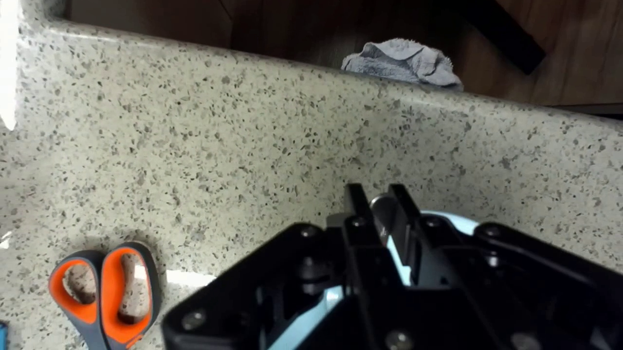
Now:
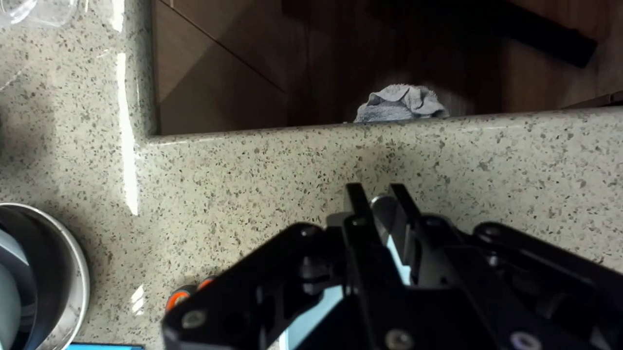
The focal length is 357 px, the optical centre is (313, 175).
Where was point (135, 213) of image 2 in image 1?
[12, 132]
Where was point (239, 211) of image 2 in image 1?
[184, 160]
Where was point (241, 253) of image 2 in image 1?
[178, 218]
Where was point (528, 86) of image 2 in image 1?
[476, 80]
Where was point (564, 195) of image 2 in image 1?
[577, 211]
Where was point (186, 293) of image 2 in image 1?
[85, 262]
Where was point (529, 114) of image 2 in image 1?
[567, 113]
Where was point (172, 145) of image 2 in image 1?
[89, 40]
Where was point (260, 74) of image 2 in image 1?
out of view
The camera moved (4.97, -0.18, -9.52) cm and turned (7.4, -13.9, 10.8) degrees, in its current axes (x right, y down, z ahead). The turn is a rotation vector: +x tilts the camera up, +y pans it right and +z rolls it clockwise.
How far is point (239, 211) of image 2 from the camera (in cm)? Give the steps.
In image 1: (184, 160)
Lens distortion: small
Corrected for the turn = (184, 160) rotated by (-7.4, 13.9, -10.8) degrees = (279, 221)
Parallax in x = 279 - 239 = 40 px
Pixels from centre = 279 - 313 = -34 px
Depth = (focal length × move right - pixels from centre × move ahead) / parallax = (357 × 4.97 - (-34) × (-9.52)) / 40 = (1774.29 - 323.68) / 40 = 1450.61 / 40 = 36.3 cm
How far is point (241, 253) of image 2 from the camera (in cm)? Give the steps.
In image 1: (178, 218)
Lens distortion: small
Corrected for the turn = (178, 218) rotated by (-7.4, 13.9, -10.8) degrees = (282, 278)
Parallax in x = 282 - 241 = 41 px
Pixels from centre = 282 - 313 = -31 px
Depth = (focal length × move right - pixels from centre × move ahead) / parallax = (357 × 4.97 - (-31) × (-9.52)) / 41 = (1774.29 - 295.12) / 41 = 1479.17 / 41 = 36.1 cm
